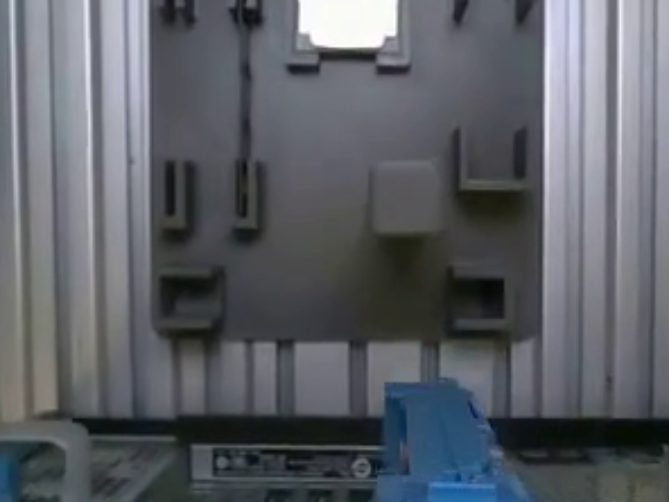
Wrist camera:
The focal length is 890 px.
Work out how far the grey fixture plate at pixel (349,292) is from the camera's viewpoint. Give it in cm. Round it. roughly 48 centimetres
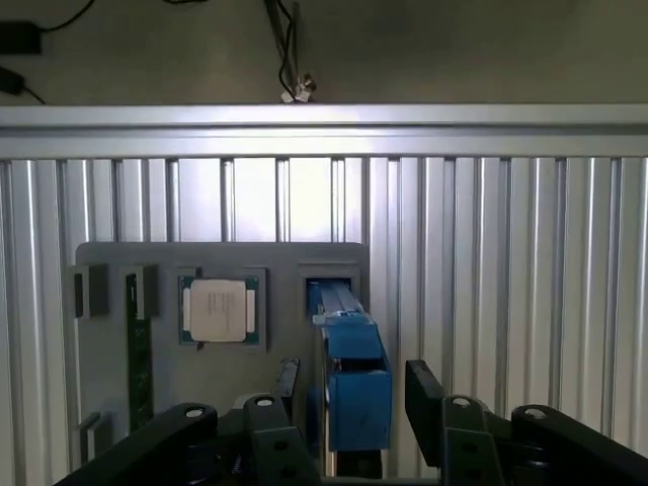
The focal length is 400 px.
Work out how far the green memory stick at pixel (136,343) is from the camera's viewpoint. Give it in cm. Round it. roughly 26 centimetres
